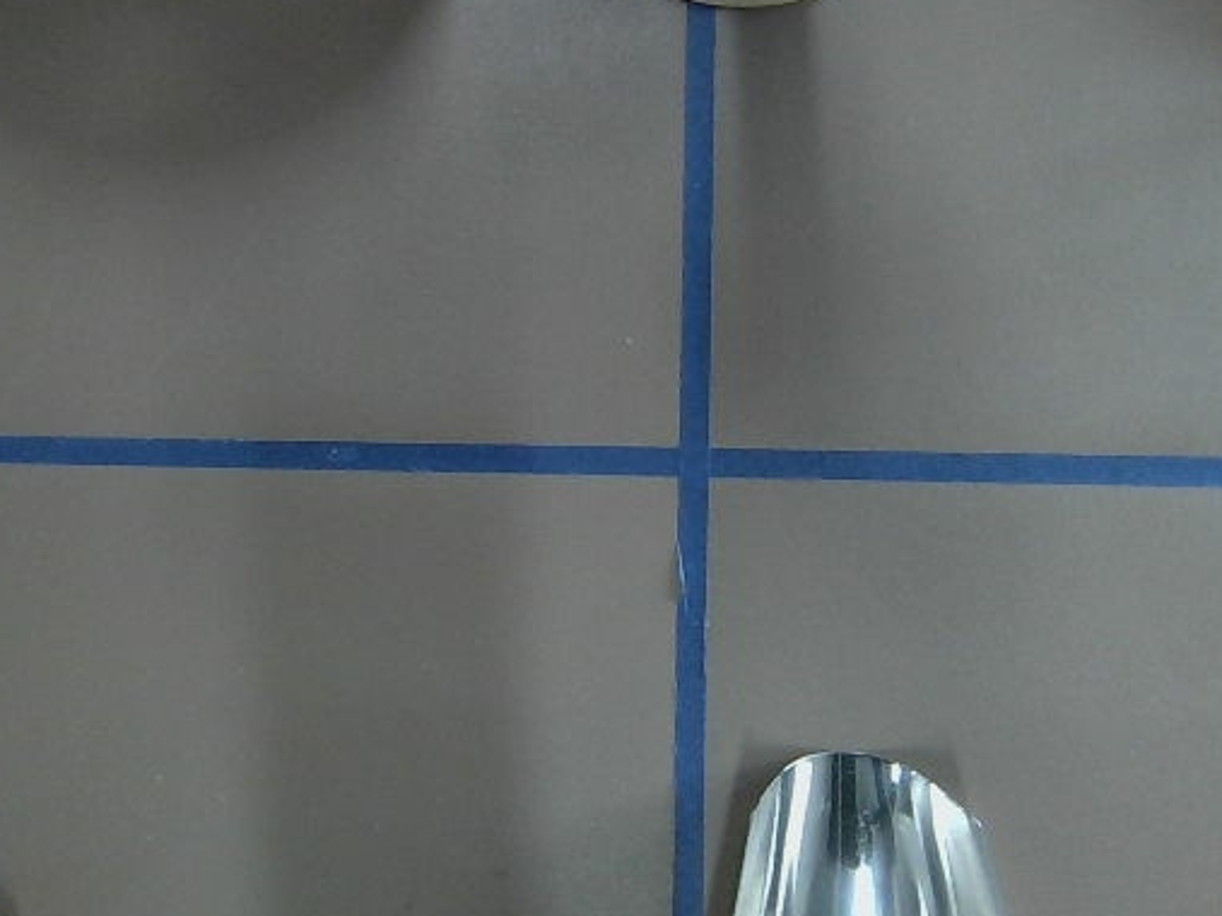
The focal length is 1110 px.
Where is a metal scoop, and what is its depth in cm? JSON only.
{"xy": [868, 876], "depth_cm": 34.9}
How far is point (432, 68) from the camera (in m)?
0.392
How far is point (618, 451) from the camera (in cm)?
37.9
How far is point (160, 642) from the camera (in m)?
0.387
